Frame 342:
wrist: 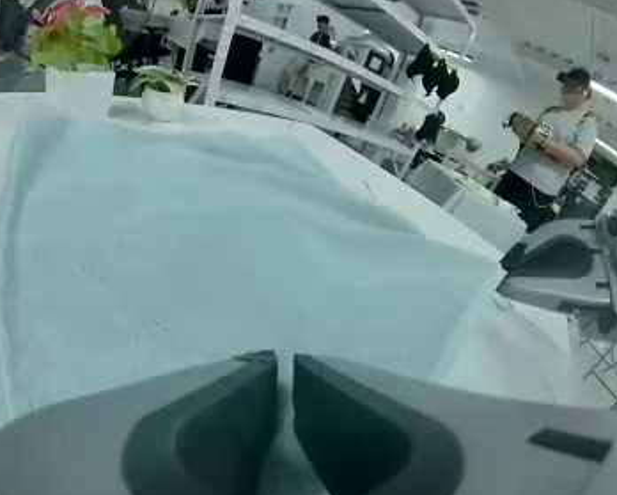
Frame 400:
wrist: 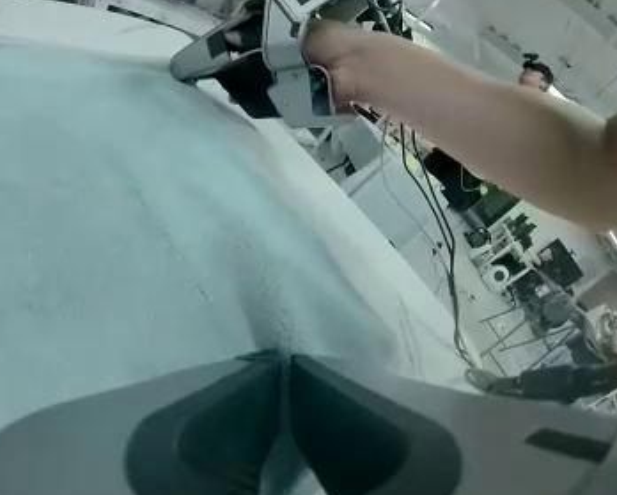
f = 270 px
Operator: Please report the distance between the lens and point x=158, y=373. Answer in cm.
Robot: 9.5 centimeters
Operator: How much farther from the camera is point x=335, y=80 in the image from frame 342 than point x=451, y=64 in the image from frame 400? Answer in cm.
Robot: 386.9 centimeters
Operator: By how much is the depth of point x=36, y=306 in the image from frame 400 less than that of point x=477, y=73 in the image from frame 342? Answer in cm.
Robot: 434.6 centimeters
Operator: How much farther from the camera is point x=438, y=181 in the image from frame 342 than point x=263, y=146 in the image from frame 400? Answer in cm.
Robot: 144.6 centimeters
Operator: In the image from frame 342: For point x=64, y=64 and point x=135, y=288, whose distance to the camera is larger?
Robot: point x=64, y=64
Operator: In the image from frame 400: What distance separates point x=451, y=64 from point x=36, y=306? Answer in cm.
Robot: 28.3 centimeters
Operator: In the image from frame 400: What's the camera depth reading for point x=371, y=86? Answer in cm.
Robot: 19.4 centimeters
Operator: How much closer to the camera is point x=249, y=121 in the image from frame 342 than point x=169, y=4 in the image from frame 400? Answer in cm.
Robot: 41.4 centimeters
